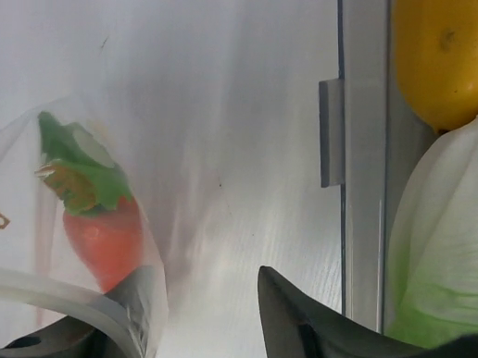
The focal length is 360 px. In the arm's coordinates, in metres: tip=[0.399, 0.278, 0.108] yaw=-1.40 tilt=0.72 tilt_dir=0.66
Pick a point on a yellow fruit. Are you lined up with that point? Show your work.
Yellow fruit: pixel (455, 55)
Going straight down, the gripper lands at: (262, 222)
Error right in the image ≈ 0.083 m
Error up in the image ≈ 0.081 m
Image right, in the arm's axes = (cos(yaw), sin(yaw)) = (cos(-1.40), sin(-1.40)) = (0.170, -0.985)
Image up, in the arm's axes = (-sin(yaw), cos(yaw)) = (0.985, 0.170)
Move = error right * image right + error up * image up = 0.083 * (0.170, -0.985) + 0.081 * (0.985, 0.170) = (0.094, -0.068) m
Target = tip + move = (0.399, 0.278) + (0.094, -0.068) = (0.493, 0.210) m
Distance to move = sqrt(0.094^2 + (-0.068)^2) = 0.116 m
Lined up (within 0.02 m)? 0.116 >= 0.02, so no
